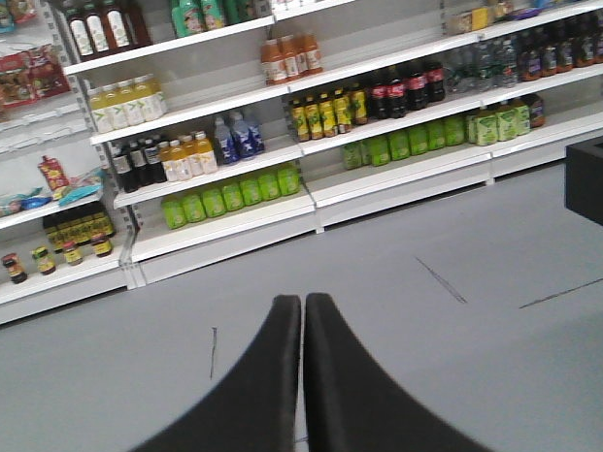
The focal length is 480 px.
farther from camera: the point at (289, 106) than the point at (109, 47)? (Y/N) Y
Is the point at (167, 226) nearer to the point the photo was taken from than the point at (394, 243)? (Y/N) N
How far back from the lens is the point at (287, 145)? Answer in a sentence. From the viewpoint of this photo, the point at (287, 145) is 2.38 m away.
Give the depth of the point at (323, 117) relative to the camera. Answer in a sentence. In this image, the depth of the point at (323, 117) is roughly 2.29 m.
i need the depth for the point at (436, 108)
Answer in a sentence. The range from the camera to the point at (436, 108) is 2.35 m.
